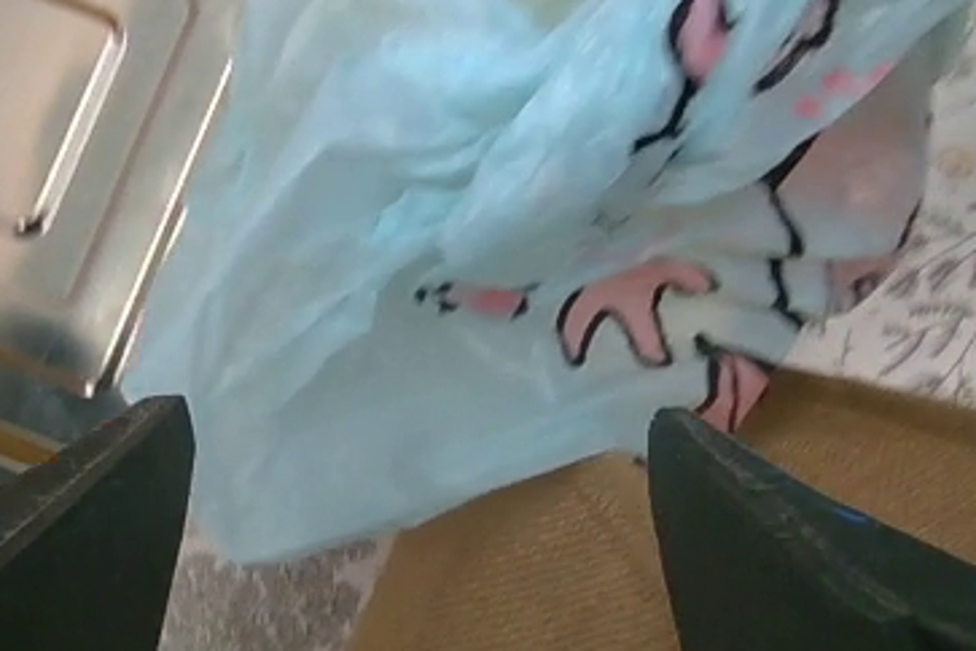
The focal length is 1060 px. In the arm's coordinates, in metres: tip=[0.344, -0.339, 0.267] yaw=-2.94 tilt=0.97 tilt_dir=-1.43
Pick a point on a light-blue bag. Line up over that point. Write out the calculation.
Light-blue bag: pixel (598, 36)
Going straight down, the gripper lands at: (385, 414)
Offset right in the picture ≈ 0.031 m
Offset up in the picture ≈ 0.064 m
Picture right, in the arm's axes = (cos(yaw), sin(yaw)) = (cos(-2.94), sin(-2.94)) = (-0.980, -0.200)
Picture up, in the arm's axes = (-sin(yaw), cos(yaw)) = (0.200, -0.980)
Move = offset right × picture right + offset up × picture up = 0.031 × (-0.980, -0.200) + 0.064 × (0.200, -0.980) = (-0.018, -0.069) m
Goal = tip + move = (0.344, -0.339) + (-0.018, -0.069) = (0.326, -0.408) m
Length of the move = √((-0.018)² + (-0.069)²) = 0.071 m
Lined up before moving (within 0.02 m)? 0.071 ≥ 0.02, so no
